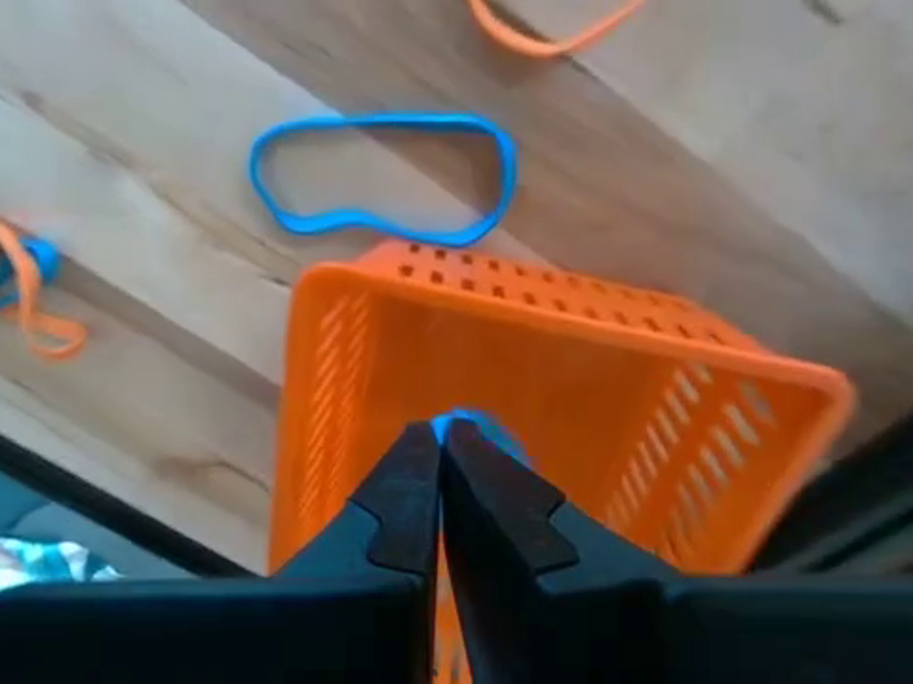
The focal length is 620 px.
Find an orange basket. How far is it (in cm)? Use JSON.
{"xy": [676, 424], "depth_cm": 17.3}
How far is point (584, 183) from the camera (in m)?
0.16
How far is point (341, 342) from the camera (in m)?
0.16
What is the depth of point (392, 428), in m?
0.21
